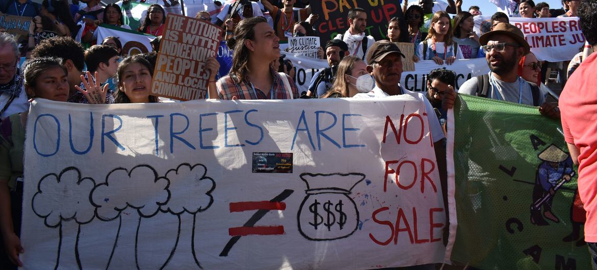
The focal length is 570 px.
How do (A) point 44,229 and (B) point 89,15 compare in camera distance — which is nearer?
(A) point 44,229

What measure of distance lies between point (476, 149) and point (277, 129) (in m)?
1.20

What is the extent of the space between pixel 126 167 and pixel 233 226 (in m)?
0.73

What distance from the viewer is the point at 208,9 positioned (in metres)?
11.5

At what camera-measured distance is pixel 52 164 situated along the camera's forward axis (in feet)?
10.9

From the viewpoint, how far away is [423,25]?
348 inches

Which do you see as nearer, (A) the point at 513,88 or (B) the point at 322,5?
(A) the point at 513,88

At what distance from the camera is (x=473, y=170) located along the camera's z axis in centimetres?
335

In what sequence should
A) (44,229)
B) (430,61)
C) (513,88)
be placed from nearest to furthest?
(44,229) < (513,88) < (430,61)

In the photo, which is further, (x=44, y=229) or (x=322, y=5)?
(x=322, y=5)

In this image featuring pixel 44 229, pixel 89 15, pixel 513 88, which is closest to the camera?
pixel 44 229

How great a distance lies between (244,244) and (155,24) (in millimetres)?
6023

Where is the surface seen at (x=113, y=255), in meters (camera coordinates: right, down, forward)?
(-1.07, 0.70, 3.26)

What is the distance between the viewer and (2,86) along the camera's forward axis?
3.72 metres

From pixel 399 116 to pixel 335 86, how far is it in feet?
4.07

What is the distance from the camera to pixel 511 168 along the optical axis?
331 centimetres

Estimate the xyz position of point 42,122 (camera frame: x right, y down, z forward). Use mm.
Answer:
(-1520, -77, 3350)

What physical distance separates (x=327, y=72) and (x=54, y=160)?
324 centimetres

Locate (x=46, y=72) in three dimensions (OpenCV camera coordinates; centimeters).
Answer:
(-156, -39, 350)

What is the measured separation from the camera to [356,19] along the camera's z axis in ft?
25.0

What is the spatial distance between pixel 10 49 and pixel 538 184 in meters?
3.44

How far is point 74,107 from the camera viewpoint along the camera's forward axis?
135 inches

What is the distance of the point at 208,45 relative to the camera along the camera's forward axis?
11.9 feet
